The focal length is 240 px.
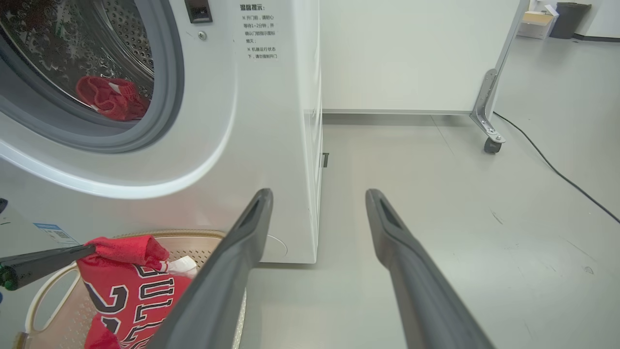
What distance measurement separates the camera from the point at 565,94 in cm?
105.0

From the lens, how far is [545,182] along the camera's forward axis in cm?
62.8

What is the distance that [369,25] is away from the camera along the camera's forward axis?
27.04 inches

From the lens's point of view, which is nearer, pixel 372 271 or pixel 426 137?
pixel 372 271

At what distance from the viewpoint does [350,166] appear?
714mm

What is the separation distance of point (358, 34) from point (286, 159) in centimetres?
60.1

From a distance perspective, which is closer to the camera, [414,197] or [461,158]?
[414,197]

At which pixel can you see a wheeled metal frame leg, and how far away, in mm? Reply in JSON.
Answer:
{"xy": [489, 125], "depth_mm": 777}

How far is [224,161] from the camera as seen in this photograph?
29.6 centimetres

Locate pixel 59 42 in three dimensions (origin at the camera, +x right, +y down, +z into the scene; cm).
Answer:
(-46.8, -24.5, 41.8)

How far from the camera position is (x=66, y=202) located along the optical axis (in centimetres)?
37.6

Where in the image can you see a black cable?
(578, 187)

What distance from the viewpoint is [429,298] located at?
0.059 m

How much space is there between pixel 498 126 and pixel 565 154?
219 mm

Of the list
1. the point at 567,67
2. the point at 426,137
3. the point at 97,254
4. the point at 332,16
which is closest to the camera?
the point at 97,254

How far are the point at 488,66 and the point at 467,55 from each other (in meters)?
0.084

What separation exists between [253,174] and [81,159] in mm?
263

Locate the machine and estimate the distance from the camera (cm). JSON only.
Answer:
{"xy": [271, 120], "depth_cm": 25.4}

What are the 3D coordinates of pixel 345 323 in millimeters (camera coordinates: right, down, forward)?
(60, 250, 393)

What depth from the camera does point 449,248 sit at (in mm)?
493
